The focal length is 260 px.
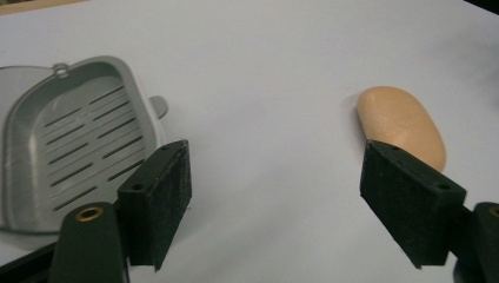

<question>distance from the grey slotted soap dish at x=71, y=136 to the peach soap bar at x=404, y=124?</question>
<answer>Best guess: 23.3 cm.</answer>
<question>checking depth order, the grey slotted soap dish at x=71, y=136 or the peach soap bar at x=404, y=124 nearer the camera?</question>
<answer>The closer one is the grey slotted soap dish.</answer>
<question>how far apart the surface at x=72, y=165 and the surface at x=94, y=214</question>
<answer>About 10.4 cm apart.</answer>
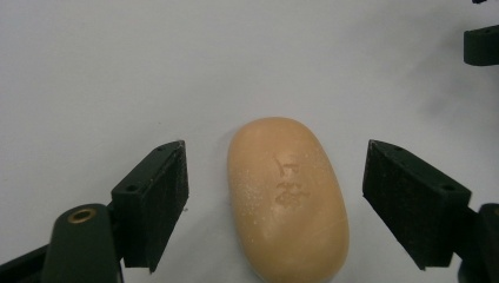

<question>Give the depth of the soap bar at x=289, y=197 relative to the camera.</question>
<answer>The camera is 12.6 cm from the soap bar at x=289, y=197.</answer>
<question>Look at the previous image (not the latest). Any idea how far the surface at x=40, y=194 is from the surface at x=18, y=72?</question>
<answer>roughly 8.3 cm</answer>
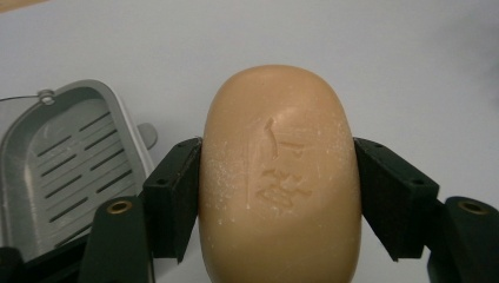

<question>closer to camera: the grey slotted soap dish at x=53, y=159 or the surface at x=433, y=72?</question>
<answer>The grey slotted soap dish at x=53, y=159.</answer>
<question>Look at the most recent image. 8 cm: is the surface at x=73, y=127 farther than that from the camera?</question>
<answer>yes</answer>
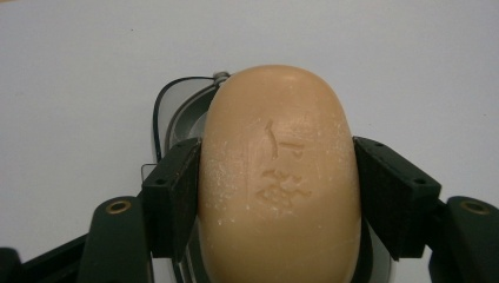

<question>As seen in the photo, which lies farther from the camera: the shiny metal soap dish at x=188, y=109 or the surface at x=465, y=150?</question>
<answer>The surface at x=465, y=150.</answer>
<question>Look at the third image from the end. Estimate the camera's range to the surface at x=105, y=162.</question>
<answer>15.6 cm or so.</answer>
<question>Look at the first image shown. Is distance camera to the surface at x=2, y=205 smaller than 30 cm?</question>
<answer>yes</answer>
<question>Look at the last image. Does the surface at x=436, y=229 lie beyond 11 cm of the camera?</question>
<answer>no</answer>
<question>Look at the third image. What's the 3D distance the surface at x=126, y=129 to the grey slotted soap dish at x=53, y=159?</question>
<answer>approx 6.2 cm</answer>
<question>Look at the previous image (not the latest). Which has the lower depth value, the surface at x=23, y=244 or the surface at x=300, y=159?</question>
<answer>That would be the surface at x=300, y=159.</answer>
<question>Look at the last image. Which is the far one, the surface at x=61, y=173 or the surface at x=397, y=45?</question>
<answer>It would be the surface at x=397, y=45.</answer>
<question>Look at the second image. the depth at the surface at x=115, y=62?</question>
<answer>The camera is 20.0 cm from the surface at x=115, y=62.</answer>
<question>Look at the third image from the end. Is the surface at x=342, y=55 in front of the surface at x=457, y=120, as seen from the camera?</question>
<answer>no</answer>
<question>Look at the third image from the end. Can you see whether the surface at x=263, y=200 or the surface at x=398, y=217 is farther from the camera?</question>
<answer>The surface at x=263, y=200 is the more distant one.</answer>
